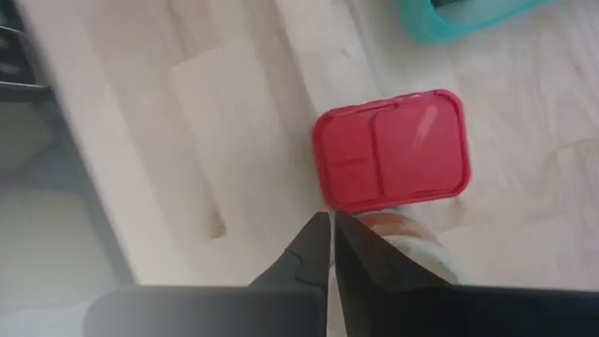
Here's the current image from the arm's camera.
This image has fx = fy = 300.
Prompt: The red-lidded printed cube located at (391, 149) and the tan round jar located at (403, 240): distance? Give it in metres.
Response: About 0.040 m.

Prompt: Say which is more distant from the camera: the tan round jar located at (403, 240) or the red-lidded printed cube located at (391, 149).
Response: The red-lidded printed cube.

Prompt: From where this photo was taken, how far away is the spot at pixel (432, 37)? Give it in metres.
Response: About 0.186 m.

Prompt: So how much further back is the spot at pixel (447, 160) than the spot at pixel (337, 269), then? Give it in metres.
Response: About 0.034 m.

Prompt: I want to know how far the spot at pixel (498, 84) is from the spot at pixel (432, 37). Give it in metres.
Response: About 0.054 m.

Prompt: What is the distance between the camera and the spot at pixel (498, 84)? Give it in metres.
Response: About 0.195 m.

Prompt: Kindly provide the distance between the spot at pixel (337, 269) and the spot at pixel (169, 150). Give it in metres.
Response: About 0.184 m.

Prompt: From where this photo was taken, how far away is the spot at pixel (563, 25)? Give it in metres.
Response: About 0.186 m.

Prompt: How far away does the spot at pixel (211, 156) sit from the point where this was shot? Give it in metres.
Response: About 0.227 m.

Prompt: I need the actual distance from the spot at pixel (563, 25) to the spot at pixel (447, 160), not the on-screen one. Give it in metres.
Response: About 0.145 m.

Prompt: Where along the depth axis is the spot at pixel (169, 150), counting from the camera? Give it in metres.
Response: About 0.231 m.

